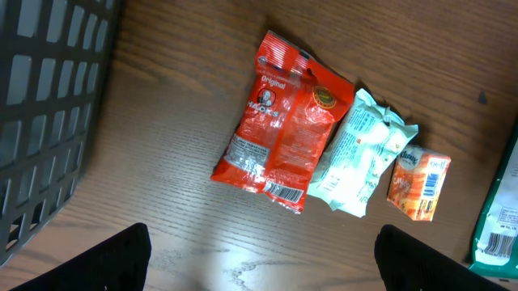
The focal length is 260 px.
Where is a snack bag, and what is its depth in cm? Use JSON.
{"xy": [301, 96], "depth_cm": 25.8}
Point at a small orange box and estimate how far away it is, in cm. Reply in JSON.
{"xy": [422, 164], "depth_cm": 27.2}
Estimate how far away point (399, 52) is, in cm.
29.1
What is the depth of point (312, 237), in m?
0.33
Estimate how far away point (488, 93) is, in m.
0.31
